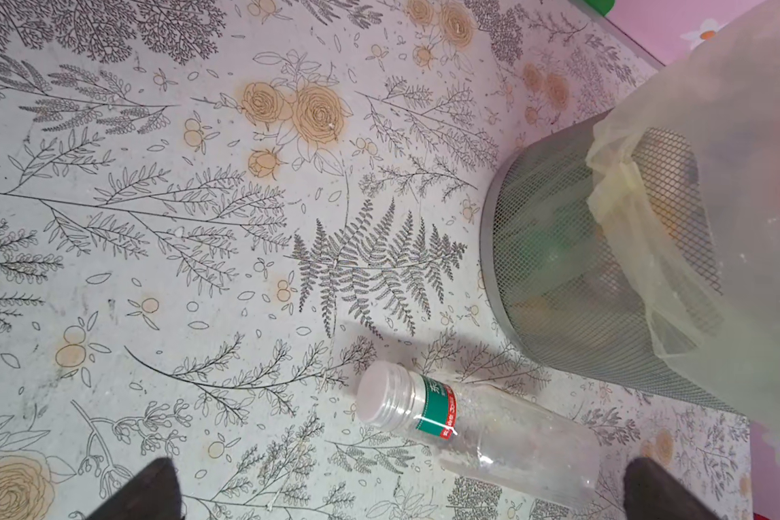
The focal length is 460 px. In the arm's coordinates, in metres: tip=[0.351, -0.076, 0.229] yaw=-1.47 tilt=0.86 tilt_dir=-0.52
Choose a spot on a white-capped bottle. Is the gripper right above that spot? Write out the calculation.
White-capped bottle: at (504, 443)
Where the gripper would land: (205, 370)
Offset right in the picture ≈ 0.183 m
Offset up in the picture ≈ -0.052 m
Picture right, in the arm's axes = (cos(yaw), sin(yaw)) = (cos(-1.47), sin(-1.47)) = (0.101, -0.995)
Picture up, in the arm's axes = (-sin(yaw), cos(yaw)) = (0.995, 0.101)
Move = offset right × picture right + offset up × picture up = 0.183 × (0.101, -0.995) + (-0.052) × (0.995, 0.101) = (-0.033, -0.187) m
New position = tip + move = (0.351, -0.076) + (-0.033, -0.187) = (0.318, -0.263) m
Distance to move = √((-0.033)² + (-0.187)²) = 0.190 m
Lined up (within 0.02 m)? 0.190 ≥ 0.02, so no
